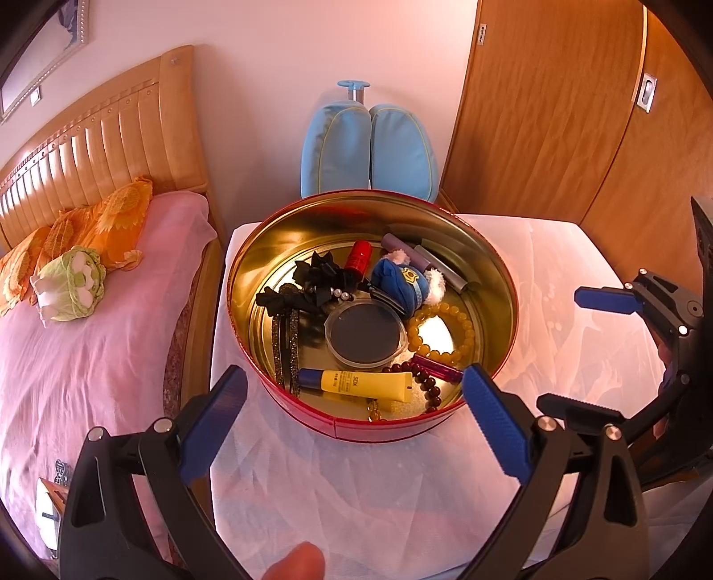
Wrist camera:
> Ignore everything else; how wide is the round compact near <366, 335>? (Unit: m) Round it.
0.08 m
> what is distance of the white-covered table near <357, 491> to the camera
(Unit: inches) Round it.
8 in
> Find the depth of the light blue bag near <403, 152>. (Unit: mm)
739 mm
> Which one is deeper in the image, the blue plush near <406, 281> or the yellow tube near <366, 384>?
the blue plush
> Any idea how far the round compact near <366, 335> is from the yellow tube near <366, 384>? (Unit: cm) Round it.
5 cm
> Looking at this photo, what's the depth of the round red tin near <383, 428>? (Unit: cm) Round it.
16 cm
